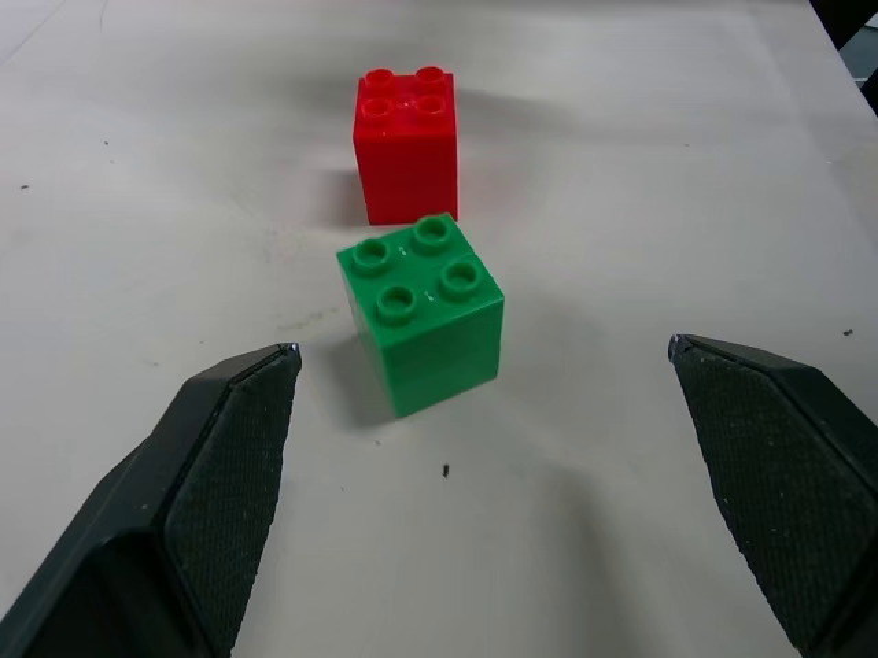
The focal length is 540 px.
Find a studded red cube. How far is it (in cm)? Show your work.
Location: (406, 117)
Edges: (356, 148), (456, 143)
Span in pixels = √((456 − 356)² + (148 − 143)²) = 100 px
Real span ≈ 2.9 cm
Depth = focal length × real span ÷ span in pixels = 540 × 2.9 ÷ 100 = 15.7 cm
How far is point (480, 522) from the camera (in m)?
0.124
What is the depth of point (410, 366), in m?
0.126
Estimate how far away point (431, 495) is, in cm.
12.9
